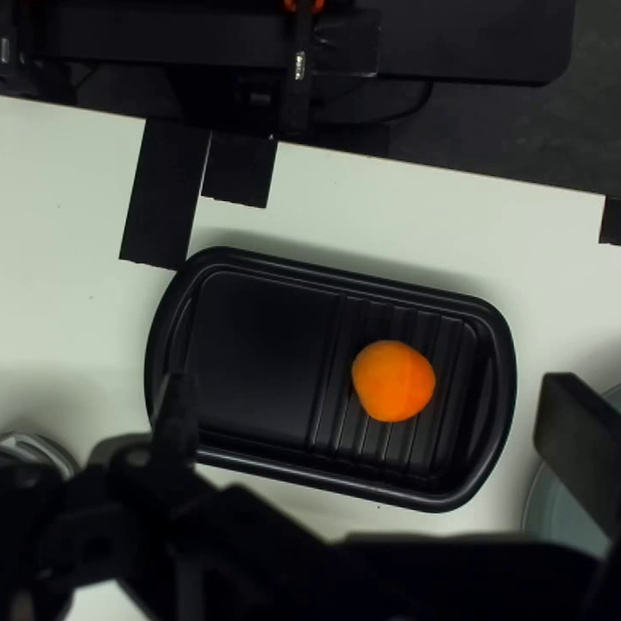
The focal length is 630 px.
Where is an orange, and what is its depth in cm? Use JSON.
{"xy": [394, 379], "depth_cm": 43.5}
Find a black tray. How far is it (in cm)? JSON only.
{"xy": [257, 362], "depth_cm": 48.0}
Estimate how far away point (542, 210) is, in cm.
47.3
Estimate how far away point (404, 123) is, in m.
1.265
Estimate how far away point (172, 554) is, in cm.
9.7
